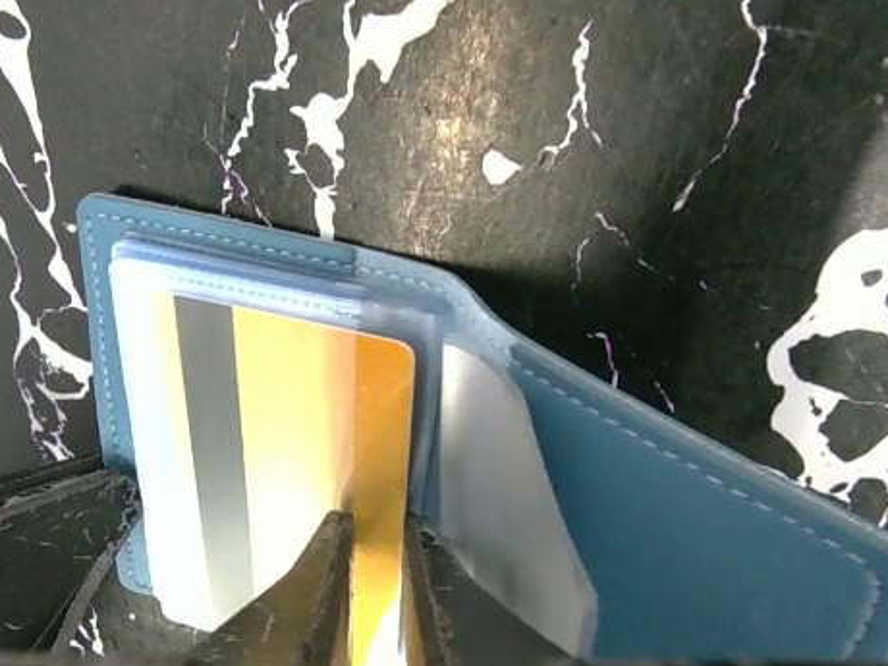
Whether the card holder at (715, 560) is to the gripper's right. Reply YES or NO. YES
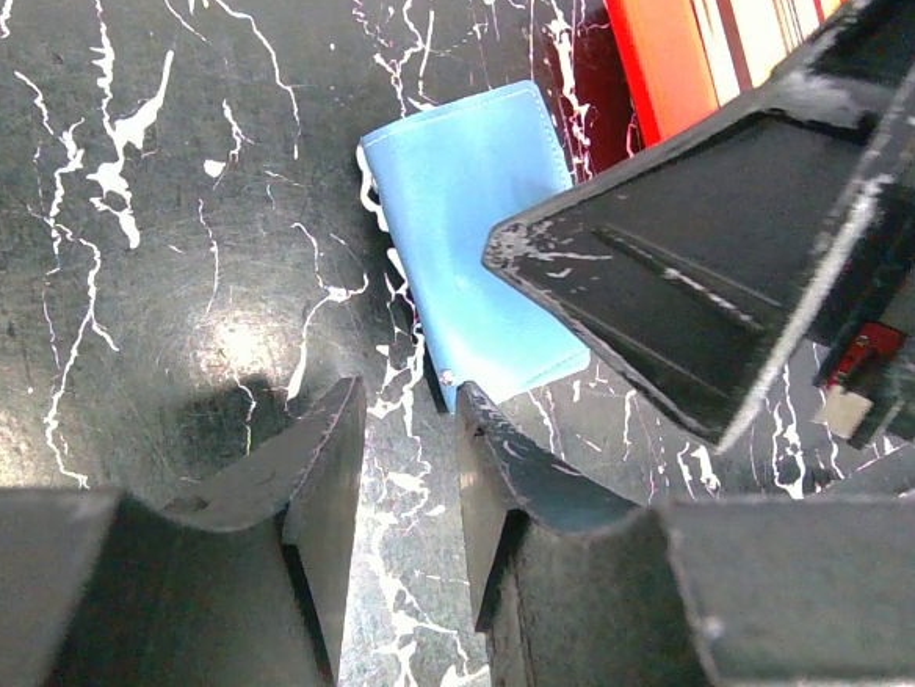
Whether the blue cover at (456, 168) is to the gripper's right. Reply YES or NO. YES
